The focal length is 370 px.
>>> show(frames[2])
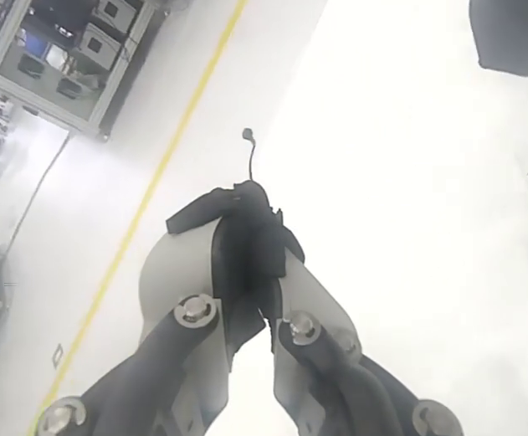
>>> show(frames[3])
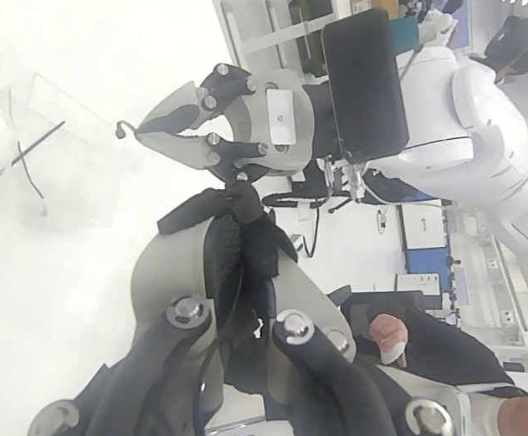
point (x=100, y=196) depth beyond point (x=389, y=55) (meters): 0.18
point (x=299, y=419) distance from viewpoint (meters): 0.09
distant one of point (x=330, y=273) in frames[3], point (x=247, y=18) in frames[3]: point (x=330, y=273) in frames[3]
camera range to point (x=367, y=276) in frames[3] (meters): 3.95
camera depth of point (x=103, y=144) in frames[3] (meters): 0.37
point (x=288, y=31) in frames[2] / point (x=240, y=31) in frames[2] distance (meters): 0.44
